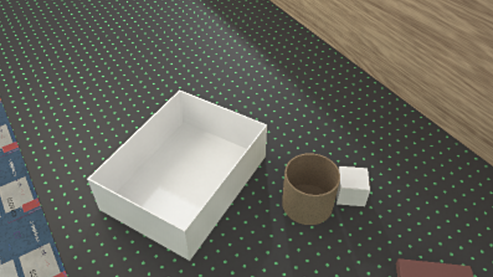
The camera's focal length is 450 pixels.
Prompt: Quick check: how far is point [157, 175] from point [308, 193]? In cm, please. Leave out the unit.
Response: 28.5

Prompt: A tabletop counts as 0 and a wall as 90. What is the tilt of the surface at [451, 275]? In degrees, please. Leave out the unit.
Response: 0

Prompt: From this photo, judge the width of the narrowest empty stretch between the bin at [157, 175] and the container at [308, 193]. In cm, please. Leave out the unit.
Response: 7.2

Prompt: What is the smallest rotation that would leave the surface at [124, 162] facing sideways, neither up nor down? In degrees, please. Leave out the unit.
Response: 0

